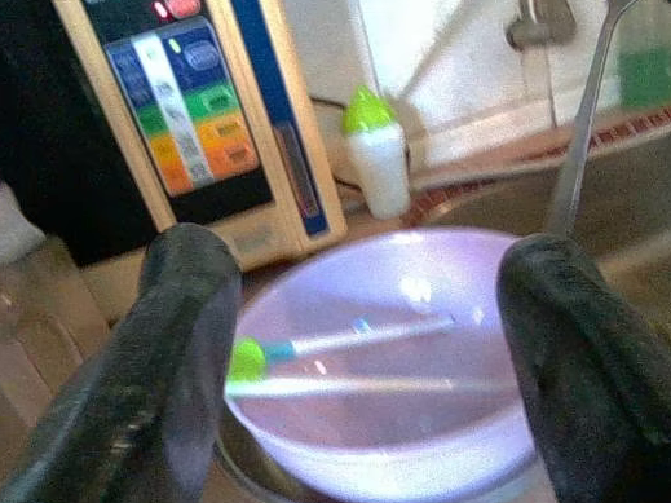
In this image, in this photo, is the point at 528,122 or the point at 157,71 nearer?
the point at 157,71

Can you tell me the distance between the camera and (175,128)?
13.90 inches

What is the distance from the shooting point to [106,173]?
1.156 ft

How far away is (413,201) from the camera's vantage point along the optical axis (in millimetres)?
501

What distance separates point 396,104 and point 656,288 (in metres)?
0.328

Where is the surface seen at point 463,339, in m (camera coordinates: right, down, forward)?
(0.061, 0.042, 0.250)

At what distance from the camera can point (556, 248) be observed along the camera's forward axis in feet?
0.305

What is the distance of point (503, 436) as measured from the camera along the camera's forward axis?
17.5cm

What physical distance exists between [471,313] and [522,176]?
299 millimetres

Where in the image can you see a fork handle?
(586, 96)

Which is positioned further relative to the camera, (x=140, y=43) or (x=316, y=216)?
(x=316, y=216)

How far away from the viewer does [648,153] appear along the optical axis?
0.526 metres

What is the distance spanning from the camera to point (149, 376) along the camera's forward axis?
0.062 metres

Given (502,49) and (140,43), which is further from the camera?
(502,49)

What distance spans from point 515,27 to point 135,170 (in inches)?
16.45

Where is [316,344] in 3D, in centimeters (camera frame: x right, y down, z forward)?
(-0.9, 4.2, 23.5)

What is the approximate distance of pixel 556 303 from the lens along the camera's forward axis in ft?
0.264

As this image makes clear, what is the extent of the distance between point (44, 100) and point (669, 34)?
22.80 inches
